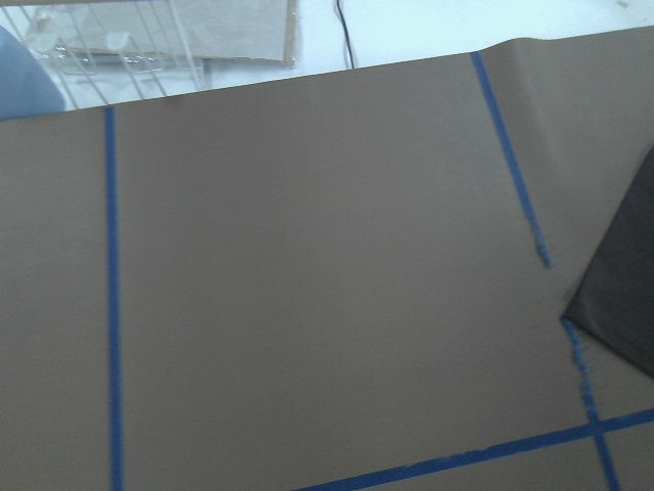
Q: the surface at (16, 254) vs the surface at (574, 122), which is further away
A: The surface at (574, 122).
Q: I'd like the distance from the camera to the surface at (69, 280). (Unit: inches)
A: 17.3 inches.
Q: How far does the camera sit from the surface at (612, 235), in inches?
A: 18.6 inches.
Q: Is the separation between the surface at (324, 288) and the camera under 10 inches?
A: No.
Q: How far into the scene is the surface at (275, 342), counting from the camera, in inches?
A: 16.9 inches.
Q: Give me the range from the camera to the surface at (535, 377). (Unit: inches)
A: 16.8 inches.
